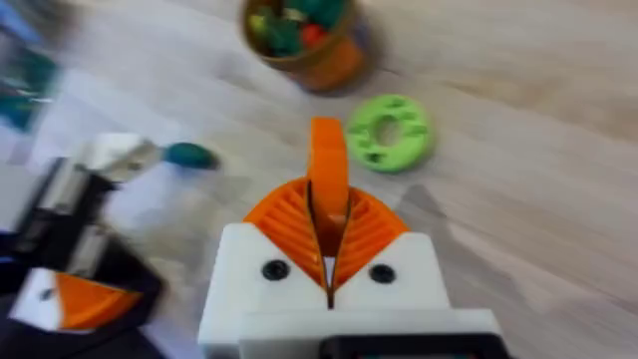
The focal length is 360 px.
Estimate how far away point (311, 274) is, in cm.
13.2
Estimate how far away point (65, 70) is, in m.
0.70
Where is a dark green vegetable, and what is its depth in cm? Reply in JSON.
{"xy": [190, 154], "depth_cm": 49.4}
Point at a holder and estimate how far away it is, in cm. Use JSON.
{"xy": [111, 154], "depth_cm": 37.0}
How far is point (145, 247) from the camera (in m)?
0.52
